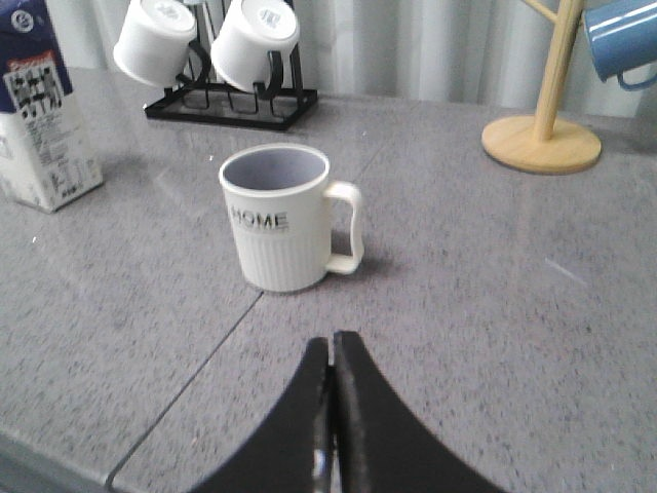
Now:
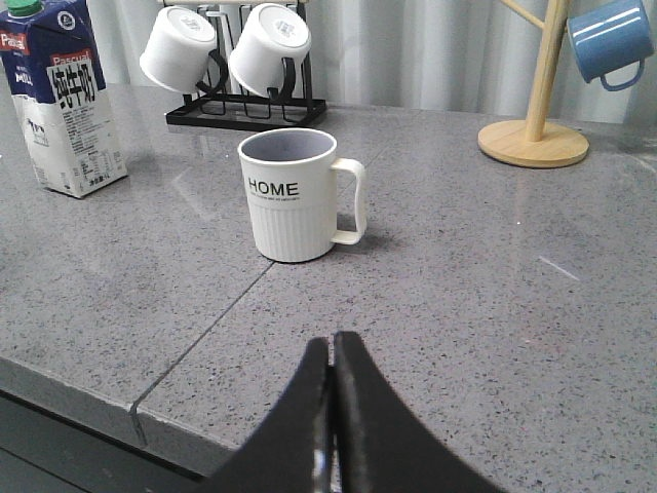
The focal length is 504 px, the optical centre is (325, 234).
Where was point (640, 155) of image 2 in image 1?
[655, 156]
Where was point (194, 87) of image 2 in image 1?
[175, 80]
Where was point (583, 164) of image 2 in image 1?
[596, 169]
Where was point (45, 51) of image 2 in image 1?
[1, 57]
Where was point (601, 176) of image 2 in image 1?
[613, 182]
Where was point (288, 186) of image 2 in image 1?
[277, 216]
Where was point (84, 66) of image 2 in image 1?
[47, 70]
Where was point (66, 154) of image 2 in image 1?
[33, 167]
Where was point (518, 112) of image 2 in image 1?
[524, 103]
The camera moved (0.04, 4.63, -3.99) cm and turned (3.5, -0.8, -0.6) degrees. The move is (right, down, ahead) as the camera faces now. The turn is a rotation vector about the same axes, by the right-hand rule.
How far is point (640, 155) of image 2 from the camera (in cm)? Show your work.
Same point in image 1: (655, 156)
Lens distortion: small
Corrected for the turn = (655, 156) rotated by (-3.5, 0.8, 0.6) degrees = (663, 190)
Disparity in y = 190 - 155 = 35 px
Pixels from centre = 190 - 234 = -44 px
Depth = (focal length × move down - pixels from centre × move ahead) / disparity = (504 × 4.63 - (-44) × (-3.99)) / 35 = (2333.52 - 175.56) / 35 = 2157.96 / 35 = 61.7 cm
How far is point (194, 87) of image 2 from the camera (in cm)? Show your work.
Same point in image 1: (175, 80)
Lens distortion: small
Corrected for the turn = (175, 80) rotated by (-3.5, 0.8, 0.6) degrees = (186, 112)
Disparity in y = 112 - 87 = 25 px
Pixels from centre = 112 - 234 = -122 px
Depth = (focal length × move down - pixels from centre × move ahead) / disparity = (504 × 4.63 - (-122) × (-3.99)) / 25 = (2333.52 - 486.78) / 25 = 1846.74 / 25 = 73.9 cm
